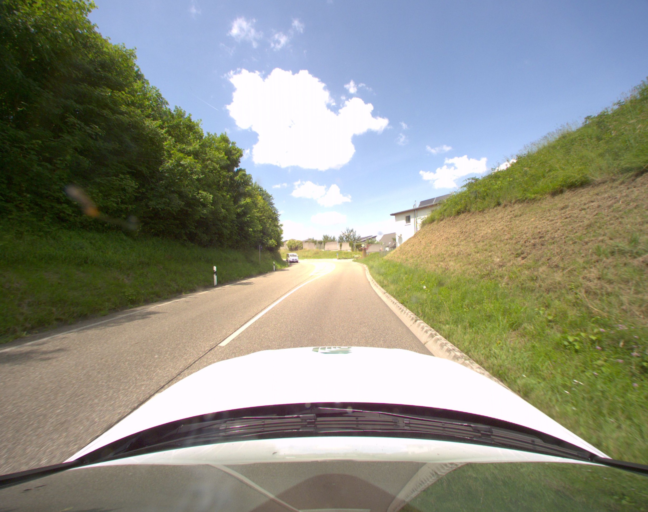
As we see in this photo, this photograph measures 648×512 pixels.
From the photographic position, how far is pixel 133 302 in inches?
319

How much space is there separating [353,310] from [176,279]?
9.16 m

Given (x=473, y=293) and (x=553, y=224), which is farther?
(x=553, y=224)

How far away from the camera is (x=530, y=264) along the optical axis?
543 cm

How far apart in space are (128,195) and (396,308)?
1218 centimetres

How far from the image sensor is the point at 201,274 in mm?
13970

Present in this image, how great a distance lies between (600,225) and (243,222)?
2586 centimetres

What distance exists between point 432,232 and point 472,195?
10.4 feet

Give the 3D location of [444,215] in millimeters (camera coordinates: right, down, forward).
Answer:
(7897, -2614, 16490)

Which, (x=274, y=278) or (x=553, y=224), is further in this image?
(x=274, y=278)

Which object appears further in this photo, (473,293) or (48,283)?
(48,283)

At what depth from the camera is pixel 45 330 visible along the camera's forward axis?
5.13 m

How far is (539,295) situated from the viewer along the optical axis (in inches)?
173

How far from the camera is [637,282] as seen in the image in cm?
333

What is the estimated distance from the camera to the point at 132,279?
29.8 feet

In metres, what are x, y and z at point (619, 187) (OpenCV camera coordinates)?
(6.75, -1.53, 5.63)

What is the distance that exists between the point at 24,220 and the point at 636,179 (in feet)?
55.3

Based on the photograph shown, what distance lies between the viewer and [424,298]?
21.3ft

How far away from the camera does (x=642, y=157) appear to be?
5.40 meters

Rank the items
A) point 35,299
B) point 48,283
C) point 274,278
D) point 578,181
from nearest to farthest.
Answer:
1. point 35,299
2. point 48,283
3. point 578,181
4. point 274,278

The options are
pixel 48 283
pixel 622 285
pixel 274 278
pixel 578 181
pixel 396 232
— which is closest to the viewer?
pixel 622 285

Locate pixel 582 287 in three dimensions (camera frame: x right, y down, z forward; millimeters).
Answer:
(3880, 503, 3709)

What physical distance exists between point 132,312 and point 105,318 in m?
0.66
